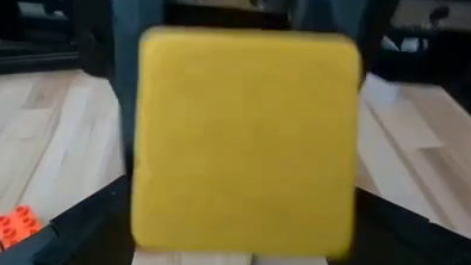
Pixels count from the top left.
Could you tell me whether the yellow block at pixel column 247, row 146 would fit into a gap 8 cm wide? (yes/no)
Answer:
yes
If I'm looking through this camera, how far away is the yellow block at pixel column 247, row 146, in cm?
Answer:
about 6.7 cm
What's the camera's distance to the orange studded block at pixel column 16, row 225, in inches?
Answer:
about 12.5 in
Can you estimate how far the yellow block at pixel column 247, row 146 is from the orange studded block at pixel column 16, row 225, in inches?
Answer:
about 12.0 in
